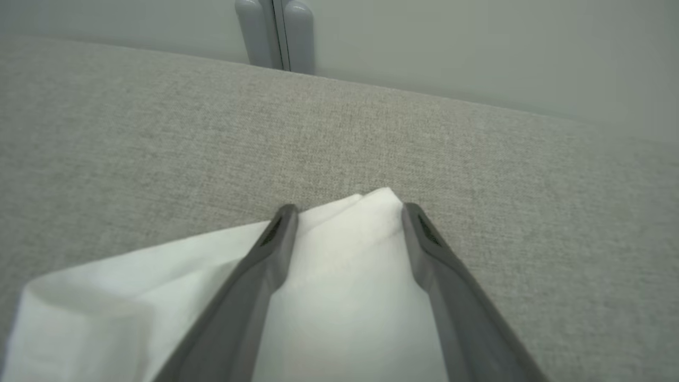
Q: How much distance lies between the surface at (617, 343) and the surface at (611, 366), point to point?
A: approximately 0.8 centimetres
Q: Under 20 centimetres from the camera, the surface at (611, 366)? Answer yes or no.
A: yes
Q: At what distance from the camera does the surface at (628, 270) appear?
A: approximately 10.0 centimetres
Q: distance from the surface at (628, 270) to the surface at (617, 256)?
A: approximately 0.8 centimetres
Q: Need depth of the surface at (617, 256) from the camera.
A: approximately 10.1 centimetres
